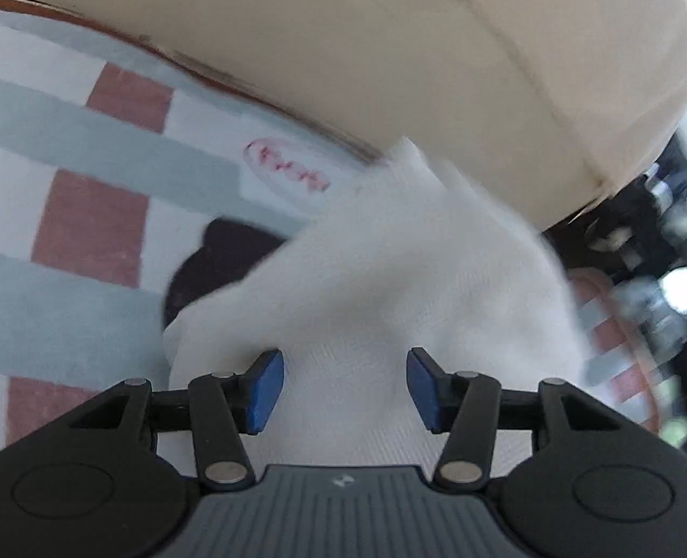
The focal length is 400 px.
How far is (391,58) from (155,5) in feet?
0.812

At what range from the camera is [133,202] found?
24.5cm

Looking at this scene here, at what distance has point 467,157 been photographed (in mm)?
542

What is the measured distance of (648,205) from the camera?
2.307 feet

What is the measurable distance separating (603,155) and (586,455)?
675 millimetres

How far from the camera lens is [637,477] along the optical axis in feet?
0.172

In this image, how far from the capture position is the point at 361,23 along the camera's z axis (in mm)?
340

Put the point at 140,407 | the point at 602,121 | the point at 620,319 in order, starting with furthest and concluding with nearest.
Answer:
the point at 620,319, the point at 602,121, the point at 140,407

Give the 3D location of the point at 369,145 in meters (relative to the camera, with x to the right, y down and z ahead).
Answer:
(0.033, -0.170, 0.497)

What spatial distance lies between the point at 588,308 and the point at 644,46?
60.1 cm

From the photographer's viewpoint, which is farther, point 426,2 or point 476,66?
point 476,66

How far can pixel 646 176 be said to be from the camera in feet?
2.237

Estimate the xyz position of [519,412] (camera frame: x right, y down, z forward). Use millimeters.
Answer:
(44, 34, 92)

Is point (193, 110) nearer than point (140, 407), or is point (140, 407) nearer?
point (140, 407)

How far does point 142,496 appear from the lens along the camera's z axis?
0.053 m

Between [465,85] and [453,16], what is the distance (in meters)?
0.102

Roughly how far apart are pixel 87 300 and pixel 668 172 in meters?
1.064

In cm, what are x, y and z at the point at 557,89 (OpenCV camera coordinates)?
(28.2, -24.8, 43.7)

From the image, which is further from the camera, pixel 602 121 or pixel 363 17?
pixel 602 121

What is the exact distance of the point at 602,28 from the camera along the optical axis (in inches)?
13.62

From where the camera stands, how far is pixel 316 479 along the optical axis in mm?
62

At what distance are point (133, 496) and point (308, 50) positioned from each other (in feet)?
1.334

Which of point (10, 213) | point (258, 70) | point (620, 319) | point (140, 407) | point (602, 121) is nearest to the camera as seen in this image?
point (140, 407)
